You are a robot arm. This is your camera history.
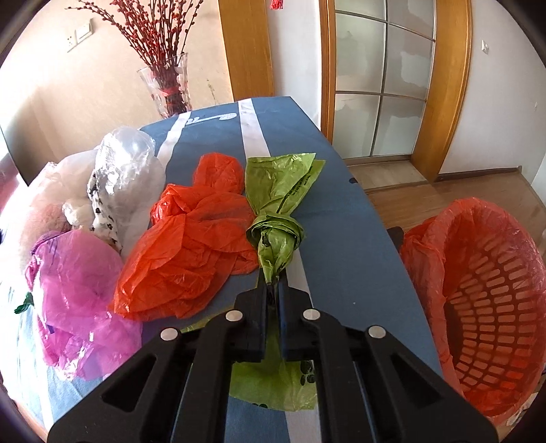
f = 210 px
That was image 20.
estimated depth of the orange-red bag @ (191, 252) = 12.8 centimetres
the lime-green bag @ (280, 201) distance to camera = 15.7 centimetres
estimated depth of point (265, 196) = 16.9 centimetres
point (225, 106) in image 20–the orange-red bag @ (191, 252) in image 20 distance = 36.6 centimetres
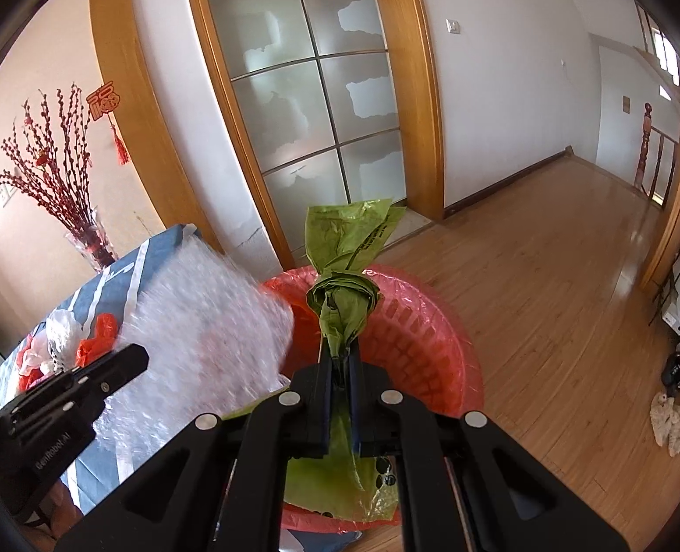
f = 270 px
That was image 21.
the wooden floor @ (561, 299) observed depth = 100.7 centimetres
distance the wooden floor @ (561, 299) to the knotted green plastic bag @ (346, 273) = 140.3 centimetres
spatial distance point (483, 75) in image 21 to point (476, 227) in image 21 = 100.3 centimetres
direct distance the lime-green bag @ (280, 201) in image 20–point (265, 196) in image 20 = 1.8 centimetres
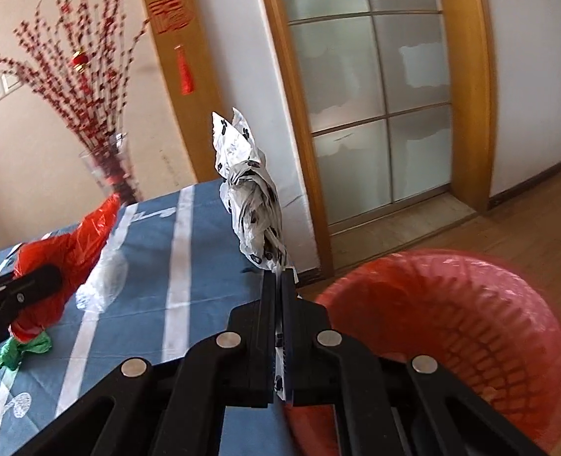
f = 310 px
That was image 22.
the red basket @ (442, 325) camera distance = 35.5 centimetres
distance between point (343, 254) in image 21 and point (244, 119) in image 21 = 121.4 centimetres
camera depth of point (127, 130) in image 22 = 87.2 centimetres
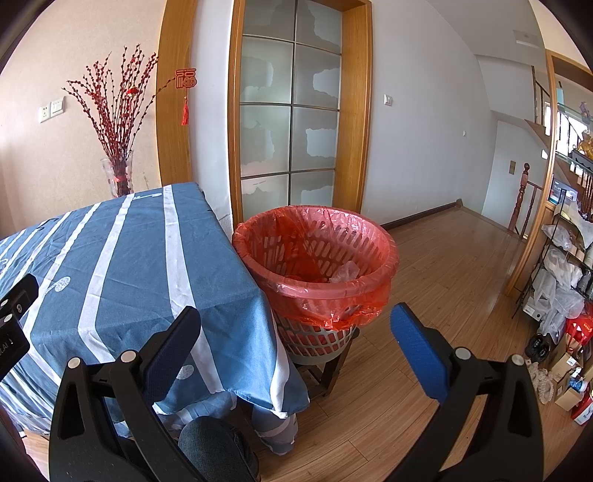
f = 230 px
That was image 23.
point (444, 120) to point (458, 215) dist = 149.9 centimetres
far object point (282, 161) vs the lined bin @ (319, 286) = Point (282, 161)
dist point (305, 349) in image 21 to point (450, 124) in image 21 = 145.0 centimetres
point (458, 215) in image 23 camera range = 280.2 centimetres
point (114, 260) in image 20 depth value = 11.5 centimetres
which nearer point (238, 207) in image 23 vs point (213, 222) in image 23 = Point (213, 222) in image 23
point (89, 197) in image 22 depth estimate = 95.3 centimetres
